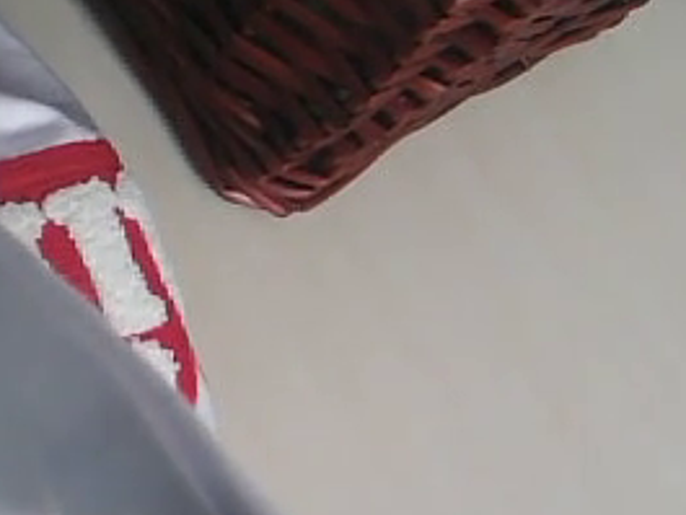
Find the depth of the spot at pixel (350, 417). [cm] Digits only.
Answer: 44.5
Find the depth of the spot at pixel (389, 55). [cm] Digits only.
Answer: 35.6
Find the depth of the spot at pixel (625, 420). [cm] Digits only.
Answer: 50.0
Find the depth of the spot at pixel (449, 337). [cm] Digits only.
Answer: 47.9
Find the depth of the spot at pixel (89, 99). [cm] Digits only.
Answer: 44.8
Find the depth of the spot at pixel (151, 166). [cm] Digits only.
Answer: 44.9
